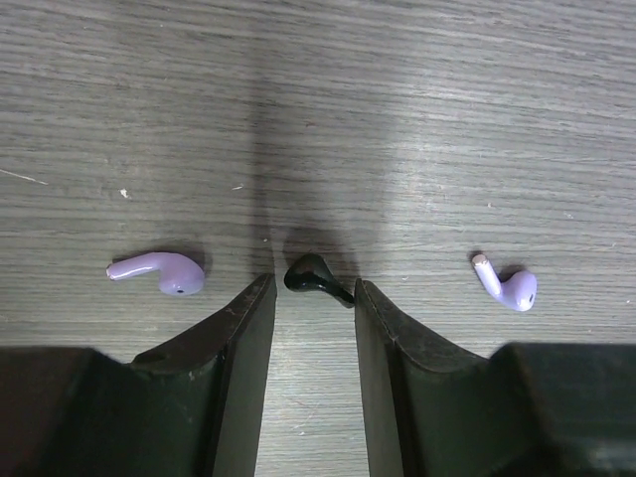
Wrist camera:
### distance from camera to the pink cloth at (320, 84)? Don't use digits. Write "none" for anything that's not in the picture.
none

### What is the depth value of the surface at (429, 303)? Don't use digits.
One hundred sixty-five millimetres

